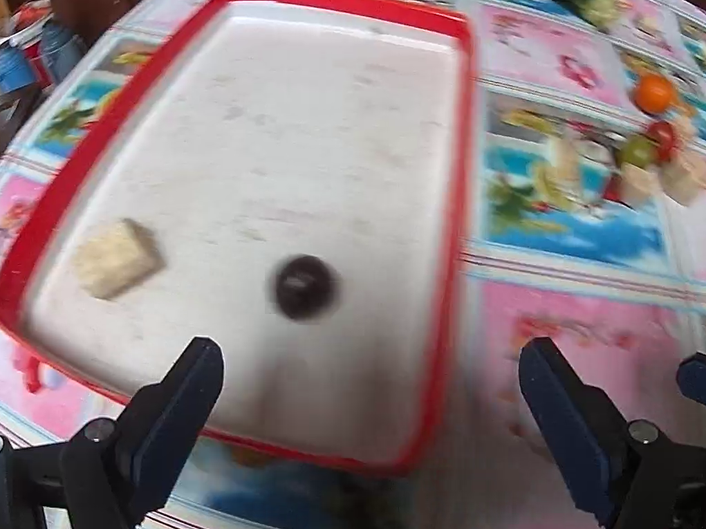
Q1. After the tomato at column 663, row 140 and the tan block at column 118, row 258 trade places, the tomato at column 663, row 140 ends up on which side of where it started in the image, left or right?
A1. Left.

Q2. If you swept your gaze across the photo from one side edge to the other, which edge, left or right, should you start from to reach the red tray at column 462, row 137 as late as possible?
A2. Left.

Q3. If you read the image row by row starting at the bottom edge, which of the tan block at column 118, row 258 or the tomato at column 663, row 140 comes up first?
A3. The tan block.

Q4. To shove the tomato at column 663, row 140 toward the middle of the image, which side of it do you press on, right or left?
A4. Right.

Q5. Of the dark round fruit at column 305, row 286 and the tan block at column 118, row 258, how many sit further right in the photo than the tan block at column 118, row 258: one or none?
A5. One.

